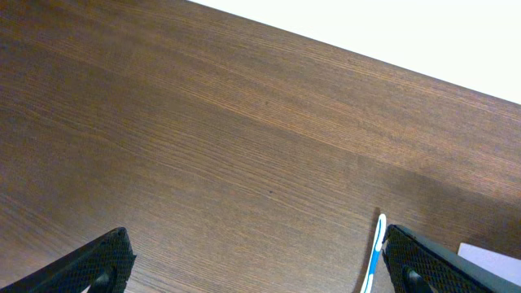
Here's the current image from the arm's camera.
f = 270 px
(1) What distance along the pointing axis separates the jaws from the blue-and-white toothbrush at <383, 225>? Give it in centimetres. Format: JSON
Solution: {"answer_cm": 21}
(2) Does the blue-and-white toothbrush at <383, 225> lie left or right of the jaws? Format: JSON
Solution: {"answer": "right"}
